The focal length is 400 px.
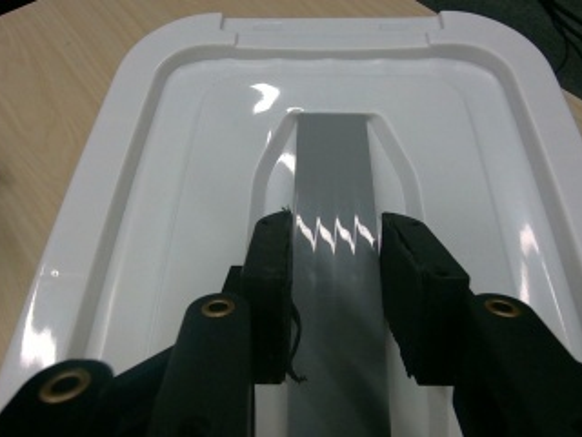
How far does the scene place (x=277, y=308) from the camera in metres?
0.08

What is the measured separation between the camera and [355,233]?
0.11 m

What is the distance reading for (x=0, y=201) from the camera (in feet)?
0.98

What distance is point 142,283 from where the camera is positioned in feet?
0.47

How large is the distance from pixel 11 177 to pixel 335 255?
307mm

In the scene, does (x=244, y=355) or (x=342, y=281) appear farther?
(x=342, y=281)

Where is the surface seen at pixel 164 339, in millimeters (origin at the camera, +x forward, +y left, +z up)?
(128, 41, -39)

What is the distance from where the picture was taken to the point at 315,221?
116 mm

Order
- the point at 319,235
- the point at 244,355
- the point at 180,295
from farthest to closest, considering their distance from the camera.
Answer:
the point at 180,295 > the point at 319,235 > the point at 244,355

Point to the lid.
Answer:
(173, 210)

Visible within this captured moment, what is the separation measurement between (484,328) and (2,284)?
0.994 ft

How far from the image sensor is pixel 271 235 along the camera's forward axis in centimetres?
9.3

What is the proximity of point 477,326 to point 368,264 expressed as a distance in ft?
0.14

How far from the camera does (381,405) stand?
87 mm

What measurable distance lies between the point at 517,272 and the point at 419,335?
85mm

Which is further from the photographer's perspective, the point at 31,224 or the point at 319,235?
the point at 31,224

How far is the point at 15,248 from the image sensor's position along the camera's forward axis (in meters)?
0.28

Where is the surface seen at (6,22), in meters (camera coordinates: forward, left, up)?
(0.406, 0.288, 0.198)
